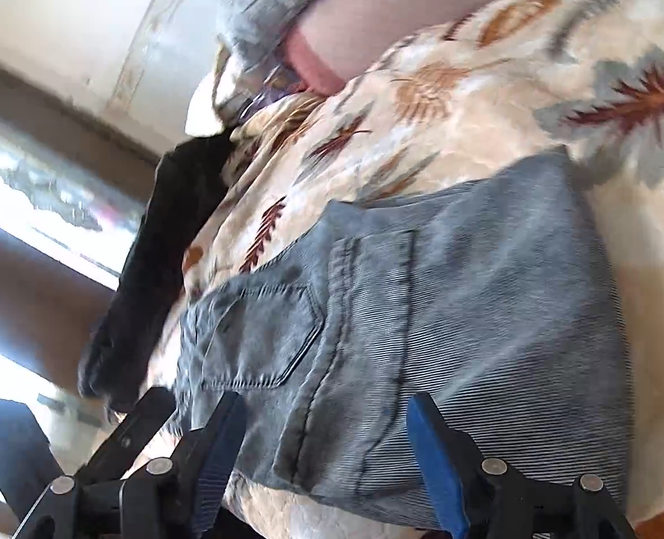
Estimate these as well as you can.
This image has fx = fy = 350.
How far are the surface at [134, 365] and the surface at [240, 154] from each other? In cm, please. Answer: That's roughly 55 cm.
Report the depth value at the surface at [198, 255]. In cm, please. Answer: 62 cm from the camera.
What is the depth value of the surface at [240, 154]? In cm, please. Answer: About 82 cm.
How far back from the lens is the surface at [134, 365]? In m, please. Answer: It's roughly 0.58 m from the lens.
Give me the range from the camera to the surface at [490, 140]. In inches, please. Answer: Somewhere near 9 in.
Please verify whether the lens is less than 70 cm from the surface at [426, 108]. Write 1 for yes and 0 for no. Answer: 1
